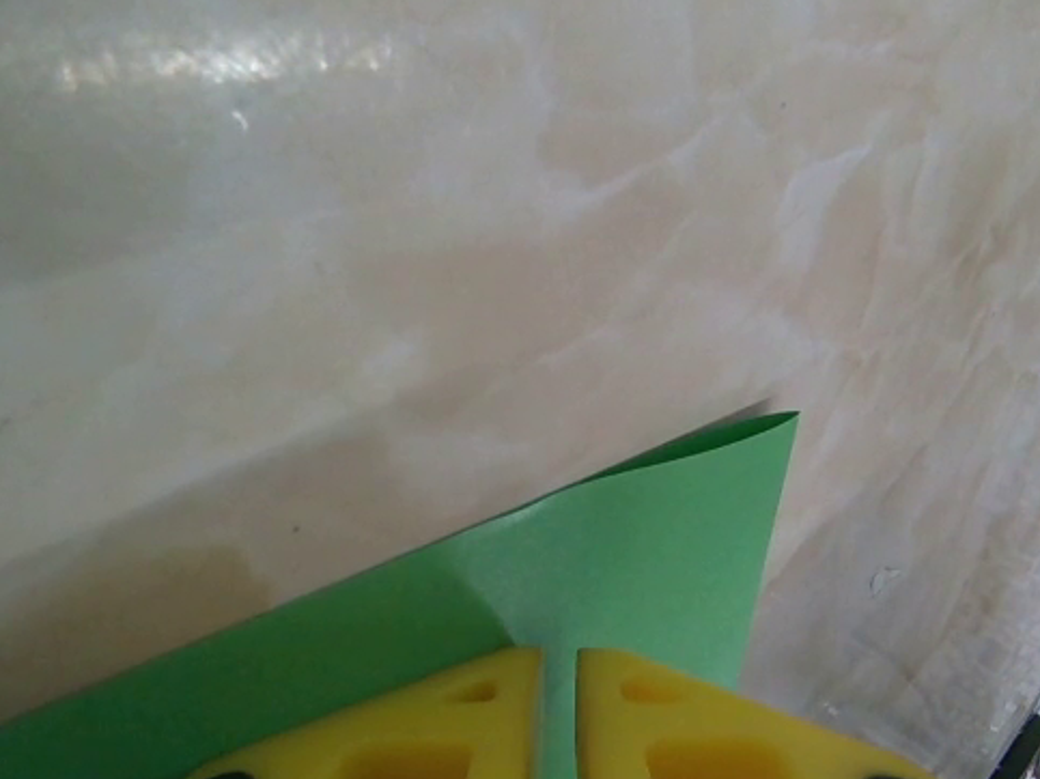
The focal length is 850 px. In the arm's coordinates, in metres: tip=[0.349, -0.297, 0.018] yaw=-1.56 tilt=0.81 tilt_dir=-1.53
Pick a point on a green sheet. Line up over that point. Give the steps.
Green sheet: at (638, 560)
Spot straight below the gripper: (540, 676)
Error right in the image ~ 0.015 m
Error up in the image ~ 0.008 m
Image right, in the arm's axes = (cos(yaw), sin(yaw)) = (cos(-1.56), sin(-1.56)) = (0.011, -1.000)
Image up, in the arm's axes = (-sin(yaw), cos(yaw)) = (1.000, 0.011)
Move = error right * image right + error up * image up = 0.015 * (0.011, -1.000) + 0.008 * (1.000, 0.011) = (0.008, -0.015) m
Target = tip + move = (0.349, -0.297) + (0.008, -0.015) = (0.357, -0.312) m
Length of the move = sqrt(0.008**2 + (-0.015)**2) = 0.017 m
Lined up already (within 0.02 m)? 0.017 < 0.02, so yes
